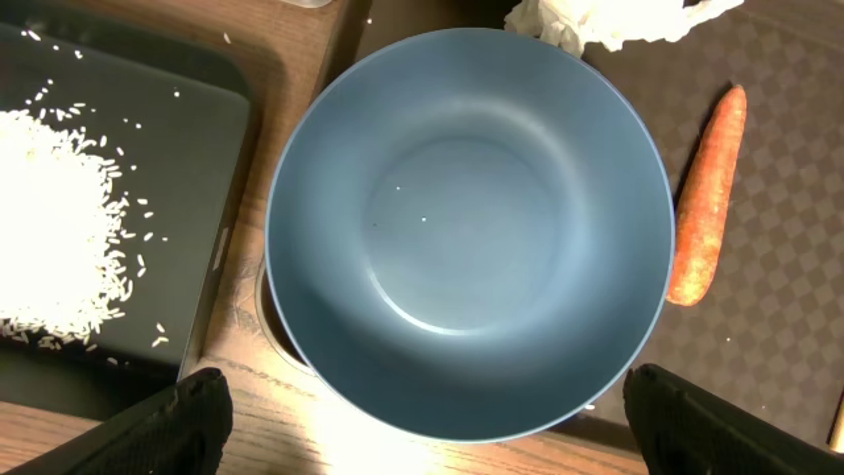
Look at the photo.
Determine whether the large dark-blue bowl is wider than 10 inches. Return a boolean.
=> False
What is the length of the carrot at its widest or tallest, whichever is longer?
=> 5.1 inches
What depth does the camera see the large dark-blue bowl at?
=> 9.9 inches
